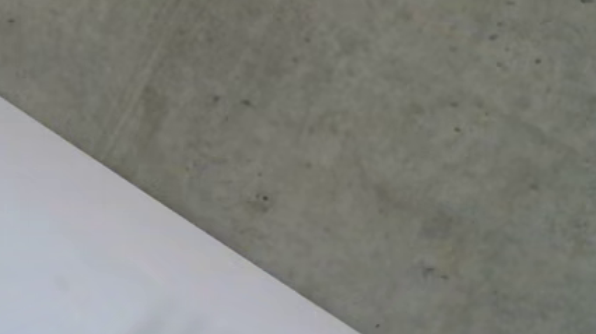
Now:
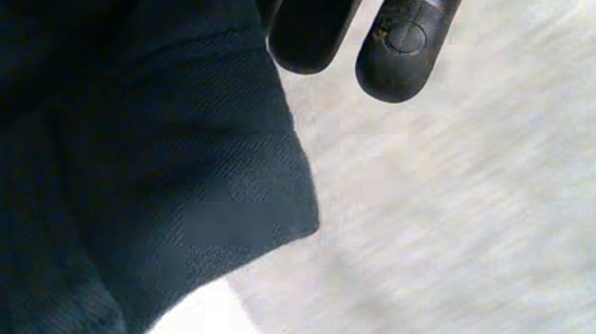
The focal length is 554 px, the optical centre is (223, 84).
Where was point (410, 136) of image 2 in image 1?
[395, 36]
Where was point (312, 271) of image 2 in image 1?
[358, 221]
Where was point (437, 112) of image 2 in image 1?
[411, 1]
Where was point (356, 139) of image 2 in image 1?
[343, 64]
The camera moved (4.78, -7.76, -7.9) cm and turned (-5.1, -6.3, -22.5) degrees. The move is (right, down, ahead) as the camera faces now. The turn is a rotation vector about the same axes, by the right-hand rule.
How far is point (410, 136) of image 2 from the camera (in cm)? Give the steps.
In image 1: (395, 36)
Lens distortion: small
Corrected for the turn = (395, 36) rotated by (5.1, 6.3, 22.5) degrees = (480, 69)
Parallax in x = 480 − 410 = 70 px
Pixels from centre = 480 − 223 = 257 px
Depth = (focal length × move right − pixels from centre × move ahead) ÷ parallax = (554 × 4.78 − 257 × (-7.9)) ÷ 70 = (2648.12 − (-2030.3)) ÷ 70 = 4678.42 ÷ 70 = 66.8 cm
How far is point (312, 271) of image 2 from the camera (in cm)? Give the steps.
In image 1: (358, 221)
Lens distortion: small
Corrected for the turn = (358, 221) rotated by (5.1, 6.3, 22.5) degrees = (365, 227)
Parallax in x = 365 − 312 = 53 px
Pixels from centre = 365 − 223 = 142 px
Depth = (focal length × move right − pixels from centre × move ahead) ÷ parallax = (554 × 4.78 − 142 × (-7.9)) ÷ 53 = (2648.12 − (-1121.8)) ÷ 53 = 3769.92 ÷ 53 = 71.1 cm
